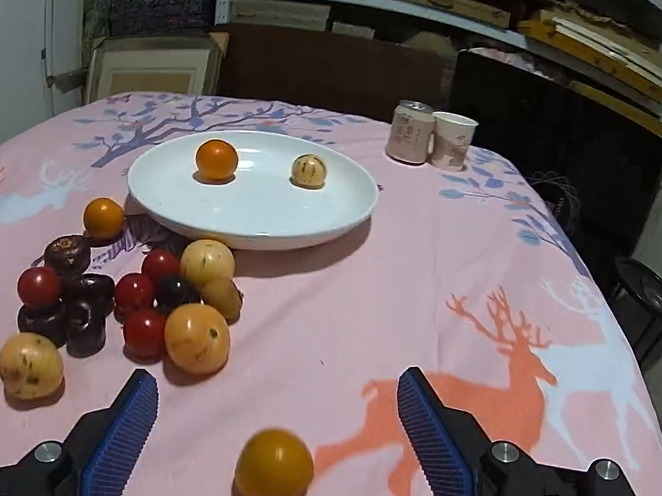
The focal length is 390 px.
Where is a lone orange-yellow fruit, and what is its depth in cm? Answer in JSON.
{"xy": [274, 468], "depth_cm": 15.8}
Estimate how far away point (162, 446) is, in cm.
18.9
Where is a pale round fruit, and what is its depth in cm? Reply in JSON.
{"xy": [309, 171], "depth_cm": 42.5}
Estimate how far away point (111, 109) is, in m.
0.667
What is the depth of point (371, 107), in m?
1.342
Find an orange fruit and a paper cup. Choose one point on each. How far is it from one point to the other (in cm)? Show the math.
Orange fruit: at (217, 160), depth ≈ 40.7 cm
Paper cup: at (452, 139), depth ≈ 53.4 cm
Difference across the image ≈ 34.4 cm
Depth difference = 53.4 − 40.7 = 12.7 cm
Total distance = √(difference across the image² + depth difference²) = √(34.4² + 12.7²) = 36.7 cm
